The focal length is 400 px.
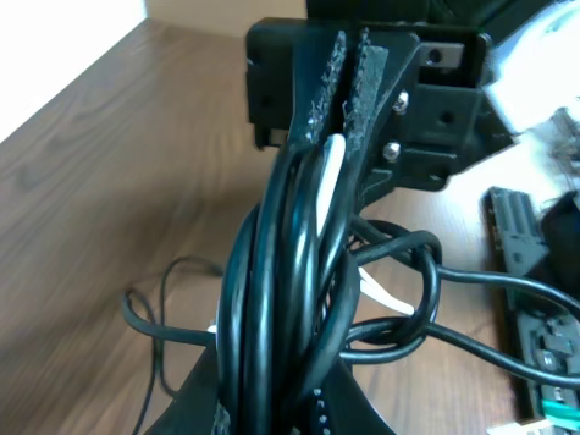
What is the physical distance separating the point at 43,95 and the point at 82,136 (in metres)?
0.122

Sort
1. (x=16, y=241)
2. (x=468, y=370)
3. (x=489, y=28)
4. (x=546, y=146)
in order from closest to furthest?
1. (x=489, y=28)
2. (x=468, y=370)
3. (x=16, y=241)
4. (x=546, y=146)

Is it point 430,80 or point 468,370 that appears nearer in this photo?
point 430,80

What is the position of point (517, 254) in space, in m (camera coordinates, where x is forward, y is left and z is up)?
(0.524, -0.294, -0.048)

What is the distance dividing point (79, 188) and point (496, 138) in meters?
0.510

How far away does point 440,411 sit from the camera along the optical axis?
404 millimetres

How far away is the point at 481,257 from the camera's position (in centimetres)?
54.8

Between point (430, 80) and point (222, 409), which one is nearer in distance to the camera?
point (222, 409)

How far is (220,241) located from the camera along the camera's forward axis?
0.510 meters

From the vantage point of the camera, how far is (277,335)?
0.071 metres

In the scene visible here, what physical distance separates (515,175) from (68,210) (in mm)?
695

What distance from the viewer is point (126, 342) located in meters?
0.406

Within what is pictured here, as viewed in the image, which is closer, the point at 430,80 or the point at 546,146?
the point at 430,80

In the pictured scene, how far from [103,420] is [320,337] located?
1.227ft

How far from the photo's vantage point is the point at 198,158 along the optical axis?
61.0cm

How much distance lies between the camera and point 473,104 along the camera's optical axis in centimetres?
17.1

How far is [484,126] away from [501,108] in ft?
0.045

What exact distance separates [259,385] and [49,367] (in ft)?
1.338

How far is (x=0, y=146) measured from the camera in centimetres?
57.6

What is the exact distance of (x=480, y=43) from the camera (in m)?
0.162

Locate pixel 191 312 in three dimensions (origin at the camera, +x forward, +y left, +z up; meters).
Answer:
(0.439, 0.111, -0.106)

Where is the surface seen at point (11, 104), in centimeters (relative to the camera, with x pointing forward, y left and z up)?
(58.5, 42.7, 17.3)

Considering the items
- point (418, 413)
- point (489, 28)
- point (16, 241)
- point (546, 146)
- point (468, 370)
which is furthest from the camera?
point (546, 146)
